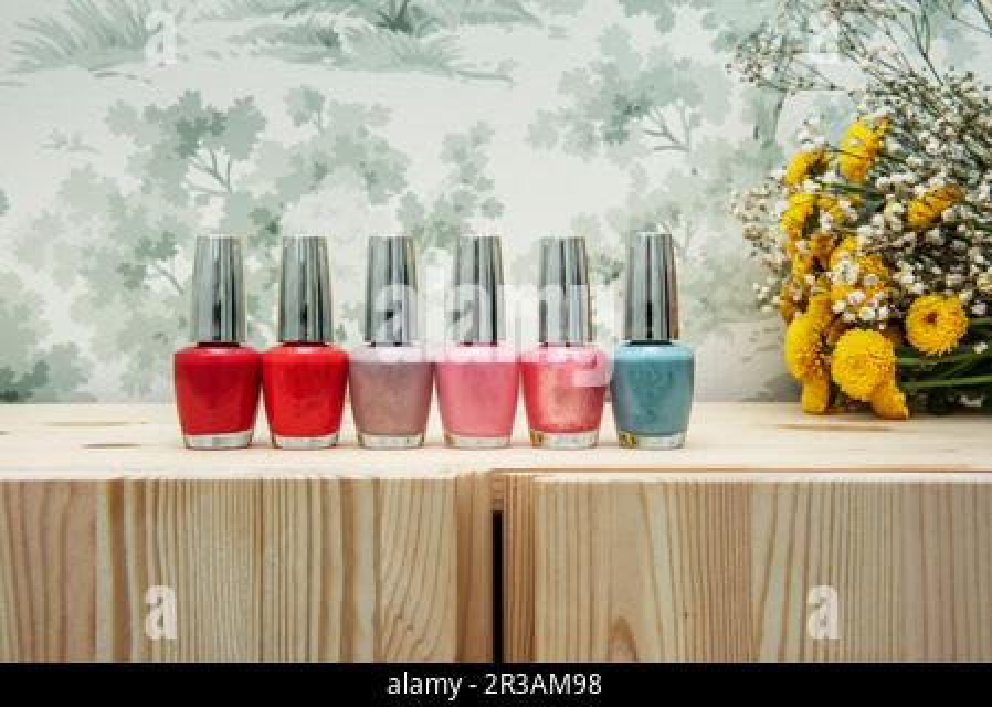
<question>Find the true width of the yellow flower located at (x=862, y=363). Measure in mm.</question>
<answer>28 mm</answer>
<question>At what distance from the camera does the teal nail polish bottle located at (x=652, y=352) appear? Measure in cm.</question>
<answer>62.1 cm</answer>
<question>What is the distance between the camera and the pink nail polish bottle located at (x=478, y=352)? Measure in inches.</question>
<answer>24.5 in</answer>
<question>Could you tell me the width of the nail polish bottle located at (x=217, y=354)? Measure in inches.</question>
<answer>1.3 in</answer>
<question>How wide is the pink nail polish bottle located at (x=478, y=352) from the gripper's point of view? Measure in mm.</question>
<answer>29 mm</answer>
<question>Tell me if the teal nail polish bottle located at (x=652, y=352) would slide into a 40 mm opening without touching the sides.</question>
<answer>yes</answer>
